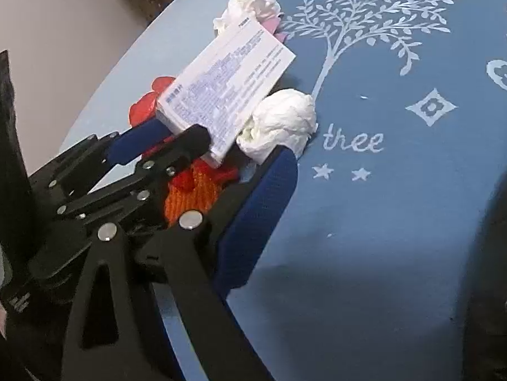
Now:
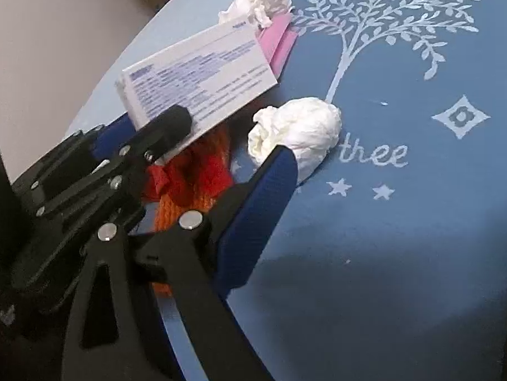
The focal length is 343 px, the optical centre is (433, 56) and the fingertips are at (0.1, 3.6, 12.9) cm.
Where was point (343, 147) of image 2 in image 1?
[327, 136]
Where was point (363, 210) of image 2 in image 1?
[343, 190]
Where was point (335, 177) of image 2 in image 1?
[319, 162]
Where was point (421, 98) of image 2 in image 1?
[397, 91]
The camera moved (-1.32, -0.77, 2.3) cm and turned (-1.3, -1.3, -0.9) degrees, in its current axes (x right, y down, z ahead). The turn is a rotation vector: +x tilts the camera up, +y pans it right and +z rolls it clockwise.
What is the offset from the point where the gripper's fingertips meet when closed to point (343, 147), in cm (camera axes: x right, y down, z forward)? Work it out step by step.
In image 1: (327, 136)
Lens distortion: small
Without the rotation = (327, 136) rotated by (1.3, 1.3, 0.9) degrees = (335, 126)
Disparity in y = 126 − 147 = -21 px
Pixels from centre = 126 − 56 = 70 px
Depth = (focal length × move down − pixels from centre × move ahead) / disparity = (343 × (-0.77) − 70 × 2.3) / (-21) = (-264.11 − 161) / (-21) = -425.11 / (-21) = 20.2 cm
Right of the camera ≈ -5.6 cm
Down from the camera ≈ 5.6 cm
From the fingertips = (right, down, depth) − fingertips = (-5.6, 5.6, 20.2) − (0.1, 3.6, 12.9) = (-5.7, 2.0, 7.3) cm
Between the fingers? no
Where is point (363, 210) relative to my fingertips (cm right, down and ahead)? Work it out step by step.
In image 1: (343, 190)
Lens distortion: large, but it mostly cancels out here
Without the rotation = (343, 190) rotated by (1.3, 1.3, 0.9) degrees = (350, 179)
Disparity in y = 179 − 210 = -31 px
Pixels from centre = 179 − 56 = 123 px
Depth = (focal length × move down − pixels from centre × move ahead) / disparity = (343 × (-0.77) − 123 × 2.3) / (-31) = (-264.11 − 282.9) / (-31) = -547.01 / (-31) = 17.6 cm
Right of the camera ≈ -4.0 cm
Down from the camera ≈ 8.6 cm
From the fingertips = (right, down, depth) − fingertips = (-4.0, 8.6, 17.6) − (0.1, 3.6, 12.9) = (-4.1, 5.0, 4.7) cm
Between the fingers? no
